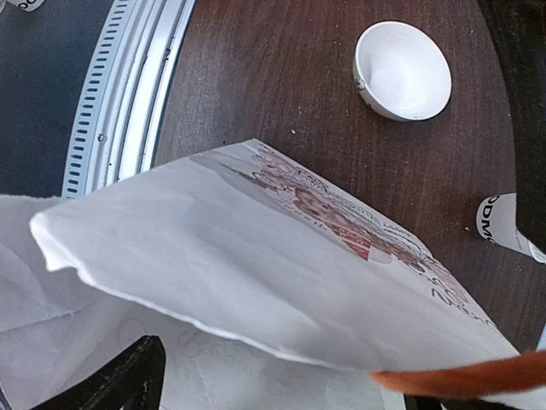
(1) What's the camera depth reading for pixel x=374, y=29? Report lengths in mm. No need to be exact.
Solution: Looks like 262 mm.
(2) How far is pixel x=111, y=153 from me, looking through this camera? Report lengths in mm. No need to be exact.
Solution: Maybe 310 mm.
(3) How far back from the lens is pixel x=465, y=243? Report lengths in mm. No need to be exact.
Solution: Close to 337 mm.
